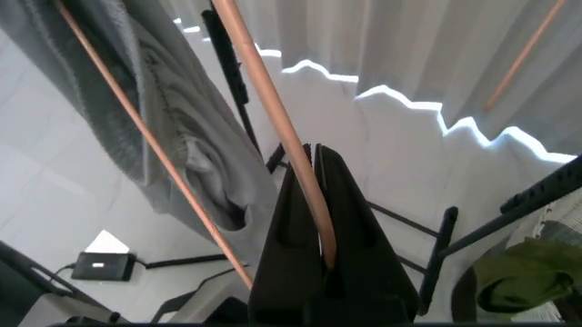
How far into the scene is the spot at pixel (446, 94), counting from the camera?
From where the picture was taken, the spot at pixel (446, 94) is about 48.7 inches away.
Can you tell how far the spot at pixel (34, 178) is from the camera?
The camera is separated from the spot at pixel (34, 178) by 50.8 inches.
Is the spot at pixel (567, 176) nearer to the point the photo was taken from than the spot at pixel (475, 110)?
Yes.
